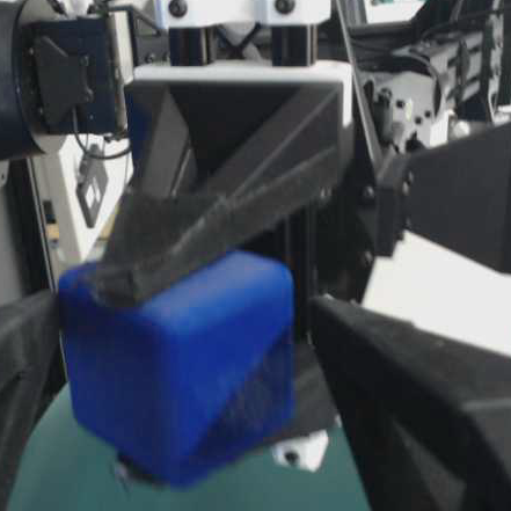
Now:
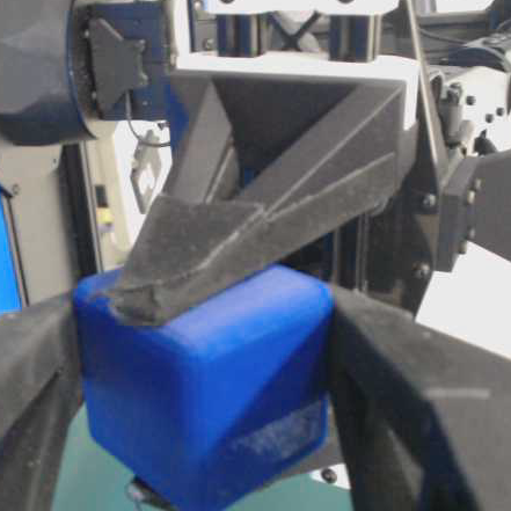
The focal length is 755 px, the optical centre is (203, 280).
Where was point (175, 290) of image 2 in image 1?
[151, 273]
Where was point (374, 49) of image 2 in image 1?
[312, 55]
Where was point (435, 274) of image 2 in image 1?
[377, 260]
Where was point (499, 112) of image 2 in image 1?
[427, 115]
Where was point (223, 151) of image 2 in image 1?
[182, 151]
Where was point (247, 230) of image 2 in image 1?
[211, 217]
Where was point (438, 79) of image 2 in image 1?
[370, 84]
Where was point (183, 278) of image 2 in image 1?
[158, 262]
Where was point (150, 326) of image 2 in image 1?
[130, 305]
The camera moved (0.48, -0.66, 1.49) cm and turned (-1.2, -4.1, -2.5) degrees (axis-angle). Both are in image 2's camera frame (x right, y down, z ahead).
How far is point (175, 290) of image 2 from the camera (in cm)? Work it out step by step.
Match in image 1: (151, 273)
Lens distortion: small
Without the rotation = (151, 273) rotated by (1.2, 4.1, 2.5) degrees = (206, 256)
Parallax in y = 256 - 290 = -34 px
Pixels from centre = 256 - 280 = -24 px
Depth = (focal length * move down - pixels from centre * move ahead) / parallax = (755 * (-0.66) - (-24) * 1.49) / (-34) = (-498.3 - (-35.76)) / (-34) = -462.54 / (-34) = 13.6 cm
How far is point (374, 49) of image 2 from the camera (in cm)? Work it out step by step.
Match in image 1: (312, 55)
Lens distortion: small
Without the rotation = (312, 55) rotated by (1.2, 4.1, 2.5) degrees = (379, 41)
Parallax in y = 41 - 49 = -8 px, too small to triangulate
Depth by eye: about 19.6 cm
